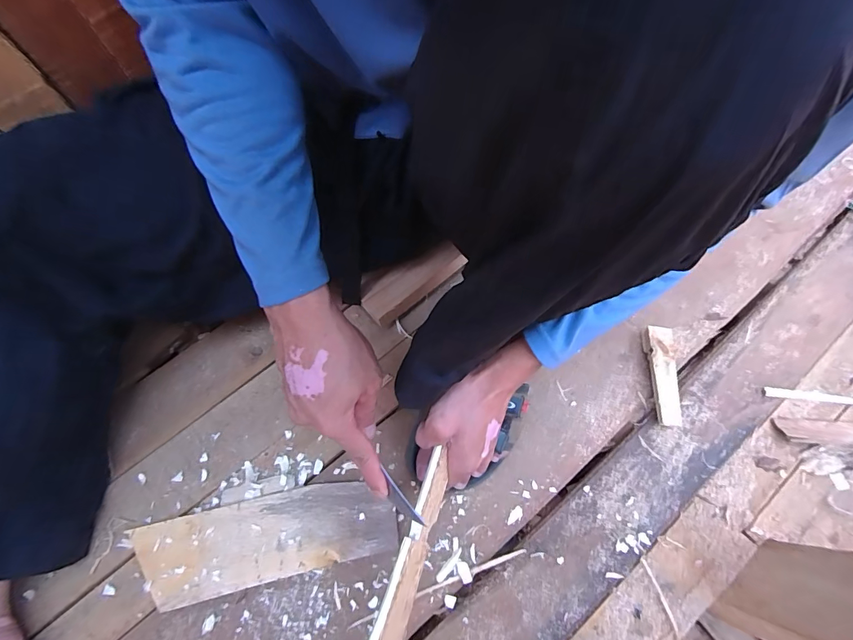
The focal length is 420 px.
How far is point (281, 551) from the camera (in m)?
0.445
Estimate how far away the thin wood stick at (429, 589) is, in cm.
44.4
